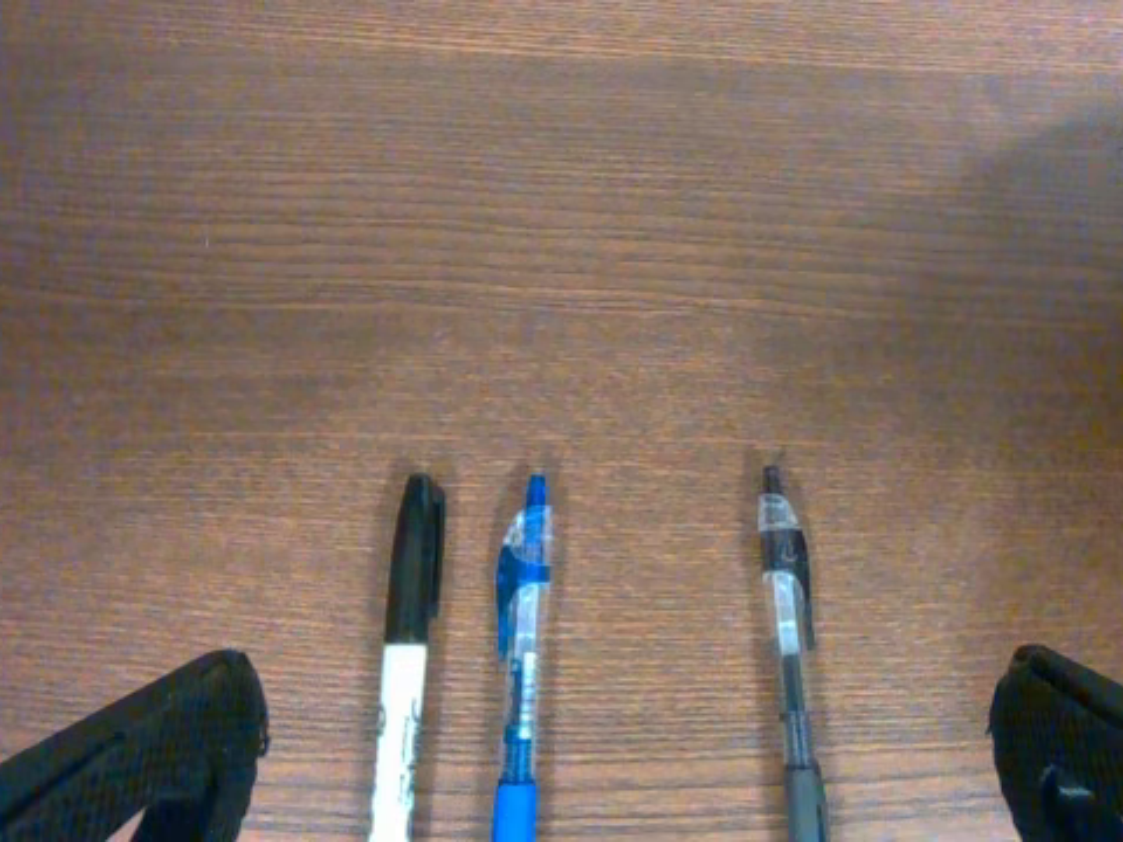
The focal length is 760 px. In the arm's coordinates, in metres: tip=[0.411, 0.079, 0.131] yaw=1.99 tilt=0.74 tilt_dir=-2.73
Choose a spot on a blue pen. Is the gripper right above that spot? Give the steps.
Blue pen: pixel (527, 541)
Going straight down, the gripper lands at: (630, 663)
Error right in the picture ≈ -0.032 m
Error up in the picture ≈ 0.036 m
Picture right, in the arm's axes = (cos(yaw), sin(yaw)) = (cos(1.99), sin(1.99)) = (-0.407, 0.913)
Picture up, in the arm's axes = (-sin(yaw), cos(yaw)) = (-0.913, -0.407)
Move = error right × picture right + error up × picture up = -0.032 × (-0.407, 0.913) + 0.036 × (-0.913, -0.407) = (-0.020, -0.044) m
Goal = tip + move = (0.411, 0.079) + (-0.020, -0.044) = (0.391, 0.035) m
Distance to move = √((-0.020)² + (-0.044)²) = 0.048 m
Lined up (within 0.02 m)? 0.048 ≥ 0.02, so no
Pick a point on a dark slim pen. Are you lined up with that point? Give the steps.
Dark slim pen: pixel (422, 504)
Going straight down, the gripper lands at: (630, 663)
Error right in the picture ≈ -0.065 m
Error up in the picture ≈ 0.046 m
Picture right, in the arm's axes = (cos(yaw), sin(yaw)) = (cos(1.99), sin(1.99)) = (-0.407, 0.913)
Picture up, in the arm's axes = (-sin(yaw), cos(yaw)) = (-0.913, -0.407)
Move = error right × picture right + error up × picture up = -0.065 × (-0.407, 0.913) + 0.046 × (-0.913, -0.407) = (-0.016, -0.078) m
Goal = tip + move = (0.411, 0.079) + (-0.016, -0.078) = (0.395, 0.001) m
Distance to move = √((-0.016)² + (-0.078)²) = 0.080 m
Lined up (within 0.02 m)? 0.080 ≥ 0.02, so no
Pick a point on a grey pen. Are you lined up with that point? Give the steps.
Grey pen: pixel (787, 557)
Going straight down, the gripper lands at: (630, 663)
Error right in the picture ≈ 0.047 m
Error up in the picture ≈ 0.032 m
Picture right, in the arm's axes = (cos(yaw), sin(yaw)) = (cos(1.99), sin(1.99)) = (-0.407, 0.913)
Picture up, in the arm's axes = (-sin(yaw), cos(yaw)) = (-0.913, -0.407)
Move = error right × picture right + error up × picture up = 0.047 × (-0.407, 0.913) + 0.032 × (-0.913, -0.407) = (-0.048, 0.030) m
Goal = tip + move = (0.411, 0.079) + (-0.048, 0.030) = (0.363, 0.109) m
Distance to move = √((-0.048)² + 0.030²) = 0.057 m
Lined up (within 0.02 m)? 0.057 ≥ 0.02, so no
